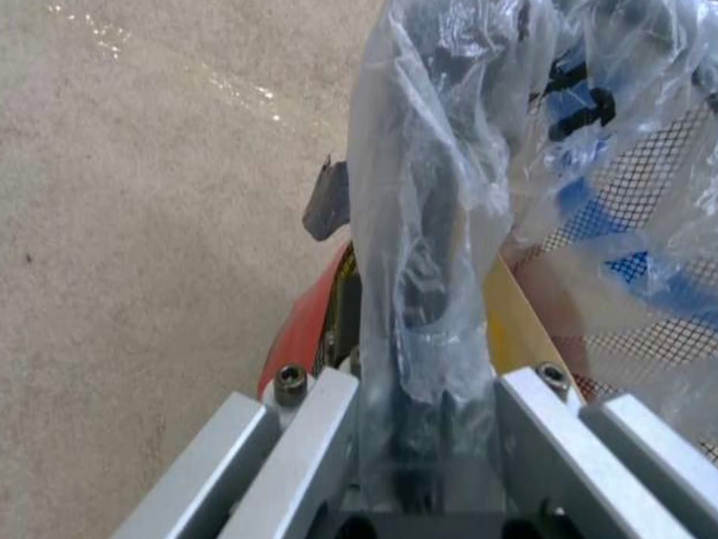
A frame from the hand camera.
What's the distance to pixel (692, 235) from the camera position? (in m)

Depth: 0.162 m.

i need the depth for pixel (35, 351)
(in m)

Looks like 0.343 m.

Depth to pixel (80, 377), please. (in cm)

I'd estimate 34.9 cm.

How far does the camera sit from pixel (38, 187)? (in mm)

Looks like 391 mm.

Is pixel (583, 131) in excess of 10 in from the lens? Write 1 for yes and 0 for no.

0

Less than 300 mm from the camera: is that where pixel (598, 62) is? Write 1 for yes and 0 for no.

1

